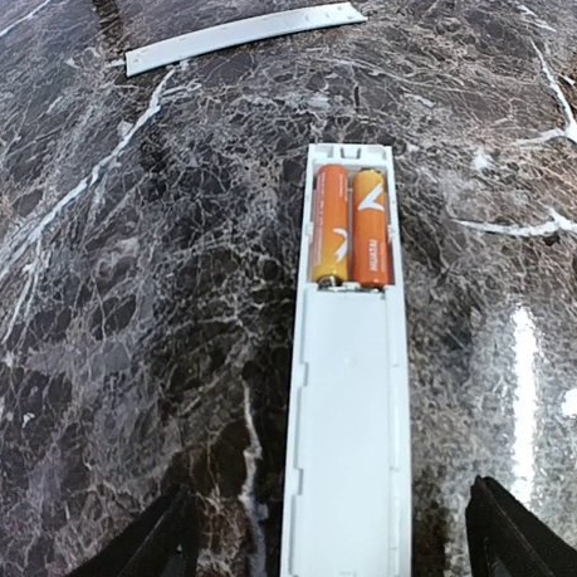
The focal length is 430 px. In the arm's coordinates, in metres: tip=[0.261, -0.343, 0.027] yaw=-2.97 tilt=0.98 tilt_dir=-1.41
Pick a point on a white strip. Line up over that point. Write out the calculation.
White strip: at (338, 14)
Spot straight below the gripper: (334, 505)
Offset right in the picture ≈ 0.009 m
Offset up in the picture ≈ 0.267 m
Picture right, in the arm's axes = (cos(yaw), sin(yaw)) = (cos(-2.97), sin(-2.97)) = (-0.985, -0.171)
Picture up, in the arm's axes = (-sin(yaw), cos(yaw)) = (0.171, -0.985)
Move = offset right × picture right + offset up × picture up = 0.009 × (-0.985, -0.171) + 0.267 × (0.171, -0.985) = (0.037, -0.265) m
Target = tip + move = (0.261, -0.343) + (0.037, -0.265) = (0.298, -0.608) m
Distance to move = √(0.037² + (-0.265)²) = 0.268 m
Lined up before the move (within 0.02 m)? 0.268 ≥ 0.02, so no
